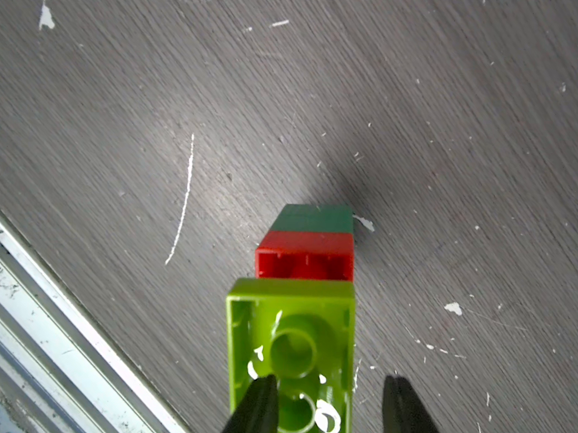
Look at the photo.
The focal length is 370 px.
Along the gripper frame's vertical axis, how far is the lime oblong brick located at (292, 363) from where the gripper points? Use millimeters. Go 10 millimetres up.
